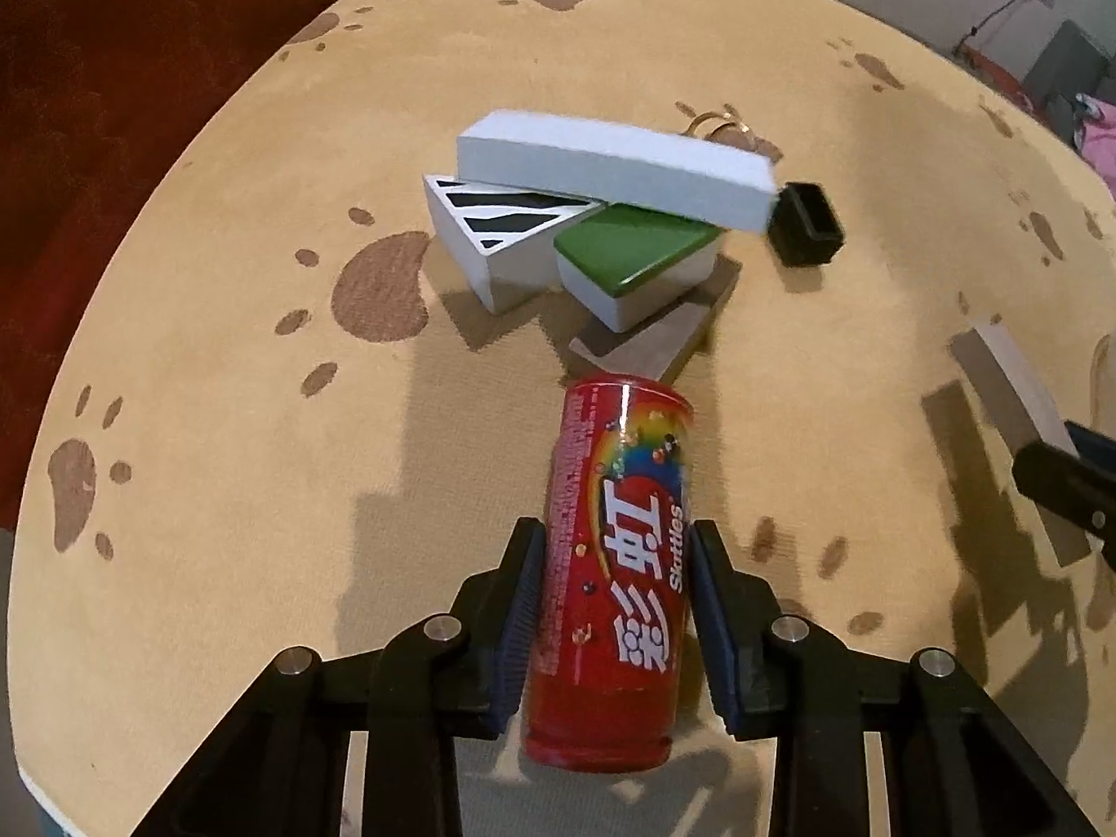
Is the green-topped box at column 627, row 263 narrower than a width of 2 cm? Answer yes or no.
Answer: No
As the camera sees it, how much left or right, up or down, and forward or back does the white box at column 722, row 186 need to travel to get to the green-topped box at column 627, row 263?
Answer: 2.5 cm to the left, then 2.1 cm down, then 0.5 cm forward
